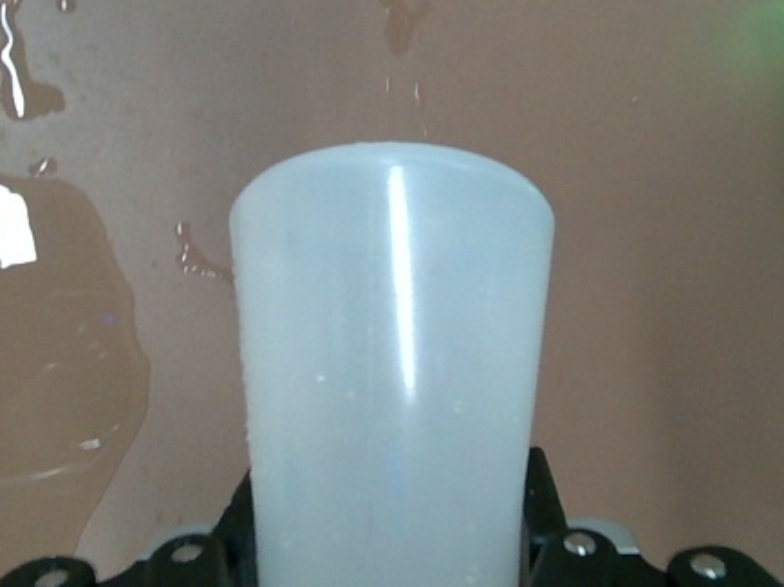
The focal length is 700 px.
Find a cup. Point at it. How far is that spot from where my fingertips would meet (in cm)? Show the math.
Where the fingertips would meet: pixel (400, 479), depth ≈ 16.4 cm
Cup: pixel (392, 262), depth ≈ 11.9 cm
Ahead = object depth - fingertip depth = 11.9 - 16.4 = -4.5 cm
Right of the fingertips ≈ 0.2 cm
Down from the fingertips ≈ -5.3 cm
Distance = √(ahead² + right² + down²) = √((-4.5)² + 0.2² + (-5.3)²) = 7.0 cm
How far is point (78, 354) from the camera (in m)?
0.321
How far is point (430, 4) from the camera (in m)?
0.417
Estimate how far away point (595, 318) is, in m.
0.442
